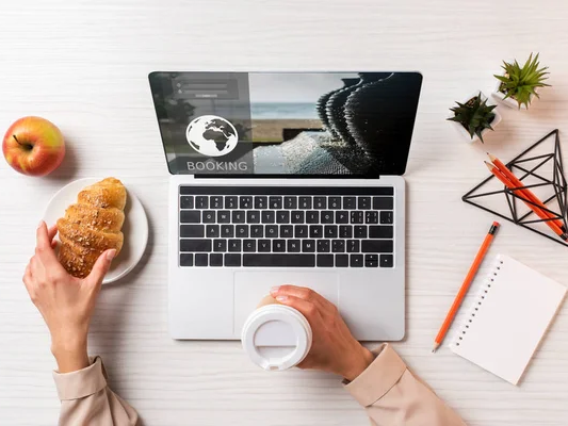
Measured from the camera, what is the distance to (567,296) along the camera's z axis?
2.93ft

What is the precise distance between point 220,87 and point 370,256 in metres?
0.35

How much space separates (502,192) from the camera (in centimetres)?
89

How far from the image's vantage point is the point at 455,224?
90 cm

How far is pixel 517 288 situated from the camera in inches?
34.9

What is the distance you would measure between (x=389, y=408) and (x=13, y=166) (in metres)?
0.69

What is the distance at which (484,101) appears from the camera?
0.86 metres

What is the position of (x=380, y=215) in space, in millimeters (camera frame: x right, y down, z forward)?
(153, 4, 878)

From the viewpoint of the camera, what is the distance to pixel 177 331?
0.89 m

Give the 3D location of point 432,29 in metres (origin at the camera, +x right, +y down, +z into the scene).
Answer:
(0.24, -0.30, 0.90)

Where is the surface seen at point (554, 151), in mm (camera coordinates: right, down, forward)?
(434, -98, 893)

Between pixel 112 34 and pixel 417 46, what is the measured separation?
0.49m

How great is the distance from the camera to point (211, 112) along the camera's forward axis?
2.72 feet

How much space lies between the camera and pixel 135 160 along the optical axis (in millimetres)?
904

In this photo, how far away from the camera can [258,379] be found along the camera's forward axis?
90 centimetres

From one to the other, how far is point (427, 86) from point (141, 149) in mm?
474

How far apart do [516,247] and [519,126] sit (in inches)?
7.7

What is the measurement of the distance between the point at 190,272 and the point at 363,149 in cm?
33
